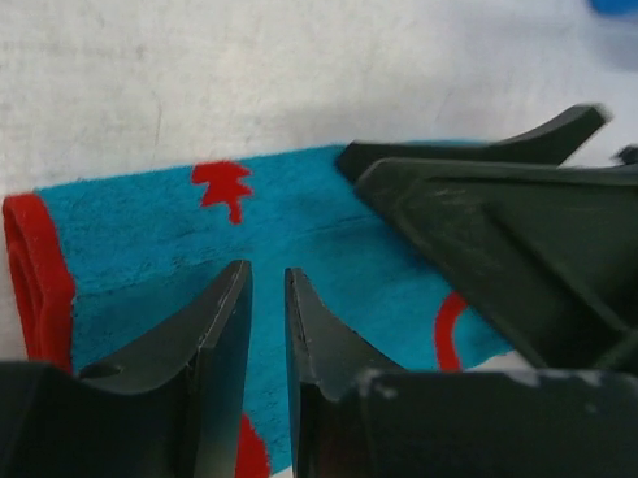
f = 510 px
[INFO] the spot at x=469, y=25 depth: 12.4 in
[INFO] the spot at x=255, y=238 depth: 7.8 in
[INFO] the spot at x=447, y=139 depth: 11.5 in
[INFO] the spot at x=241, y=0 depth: 8.3 in
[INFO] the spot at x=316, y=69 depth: 9.4 in
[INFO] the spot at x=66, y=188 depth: 6.5 in
